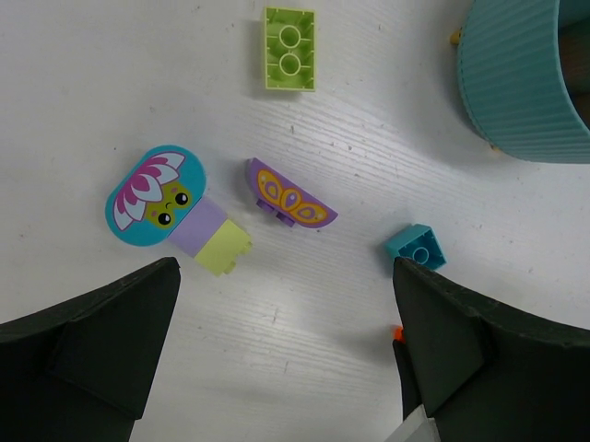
Q1. The small teal brick at pixel [415, 243] and the purple brick at pixel [206, 216]: which one is farther from the gripper's fingertips?
A: the purple brick B: the small teal brick
A1. B

Q2. For reaching the lime green brick at pixel [289, 28], does the small teal brick at pixel [415, 243] go up or down in the picture?
A: up B: down
A2. A

Q3. Would the fingertips move past the lime green brick at pixel [289, 28] with the gripper advancing 2.7 inches?
A: No B: Yes
A3. A

Q4. In the picture, would the lime green brick at pixel [289, 28] be moved right or left to get to the small teal brick at pixel [415, 243]?
A: right B: left
A4. A

